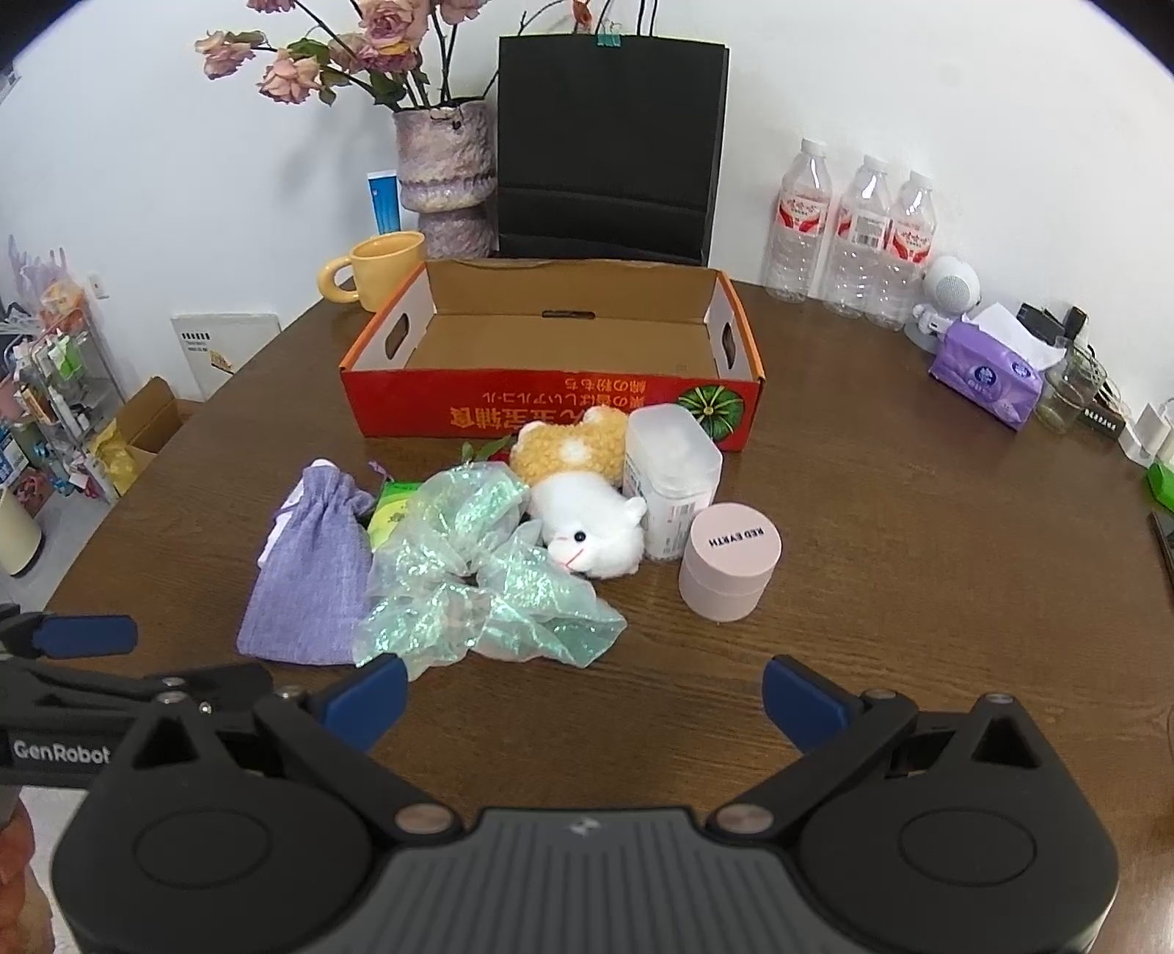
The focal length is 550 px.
> need width of the pink jar at [730, 561]
53mm.
> I want the one farther from the camera, the black paper bag at [609, 147] or the iridescent green scrunchie at [477, 581].
The black paper bag.
> Which has more distance from the camera: the purple tissue pack at [986, 376] or the white plush at [587, 533]?
The purple tissue pack.
> Could you tell me how far apart the purple drawstring pouch at [316, 572] and the iridescent green scrunchie at [477, 581] really are?
112mm.
